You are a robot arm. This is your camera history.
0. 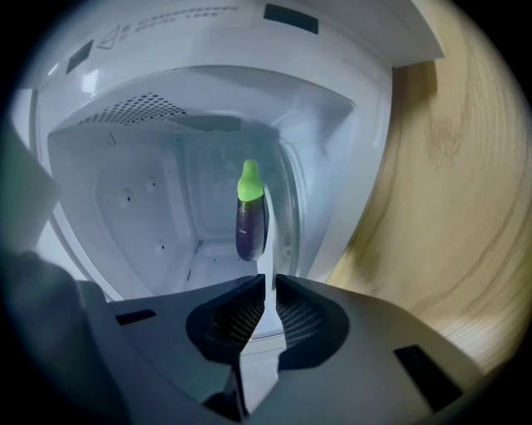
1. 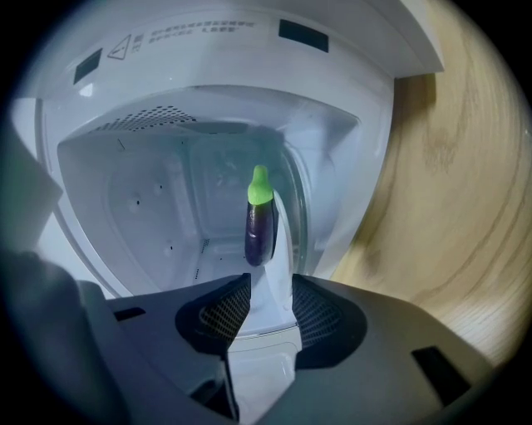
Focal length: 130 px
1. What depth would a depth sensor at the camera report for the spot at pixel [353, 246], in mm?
approx. 116 millimetres
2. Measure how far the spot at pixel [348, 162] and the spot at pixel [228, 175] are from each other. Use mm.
approx. 257 millimetres
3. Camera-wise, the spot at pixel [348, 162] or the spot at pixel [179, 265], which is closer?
the spot at pixel [348, 162]
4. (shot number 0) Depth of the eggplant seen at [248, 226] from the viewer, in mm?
approx. 114 millimetres
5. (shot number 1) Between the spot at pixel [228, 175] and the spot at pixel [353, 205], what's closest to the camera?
the spot at pixel [353, 205]
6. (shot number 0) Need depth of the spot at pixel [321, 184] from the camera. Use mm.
approx. 80 millimetres
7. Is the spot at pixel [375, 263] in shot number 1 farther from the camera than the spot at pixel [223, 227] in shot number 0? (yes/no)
no
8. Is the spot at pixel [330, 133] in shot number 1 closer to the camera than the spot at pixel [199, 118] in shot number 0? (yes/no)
yes
